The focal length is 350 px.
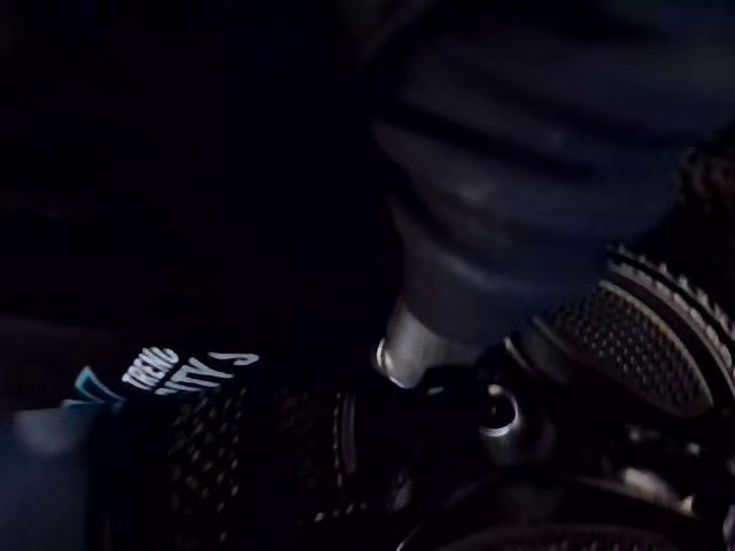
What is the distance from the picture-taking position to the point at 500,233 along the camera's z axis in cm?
6.4

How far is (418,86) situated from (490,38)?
0.01 m

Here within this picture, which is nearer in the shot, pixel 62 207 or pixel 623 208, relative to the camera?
pixel 623 208

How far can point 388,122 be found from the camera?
0.214 ft

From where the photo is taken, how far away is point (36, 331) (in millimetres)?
95

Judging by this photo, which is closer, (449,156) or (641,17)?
(641,17)

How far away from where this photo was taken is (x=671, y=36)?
0.04 m

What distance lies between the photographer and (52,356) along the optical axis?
0.10 metres

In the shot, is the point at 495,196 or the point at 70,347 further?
the point at 70,347

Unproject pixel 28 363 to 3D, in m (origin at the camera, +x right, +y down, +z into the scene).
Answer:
(-0.103, 0.022, 0.102)

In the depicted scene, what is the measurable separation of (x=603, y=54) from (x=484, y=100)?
0.01 m

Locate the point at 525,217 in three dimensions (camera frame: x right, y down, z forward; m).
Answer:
(0.026, -0.012, 0.061)

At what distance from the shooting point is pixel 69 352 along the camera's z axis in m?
0.10

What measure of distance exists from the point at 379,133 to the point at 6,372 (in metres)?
0.13

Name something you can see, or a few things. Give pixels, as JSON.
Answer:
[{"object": "dark cloth", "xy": [231, 172]}]

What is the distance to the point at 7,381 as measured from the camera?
0.10m

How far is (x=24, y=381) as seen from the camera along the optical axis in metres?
0.11
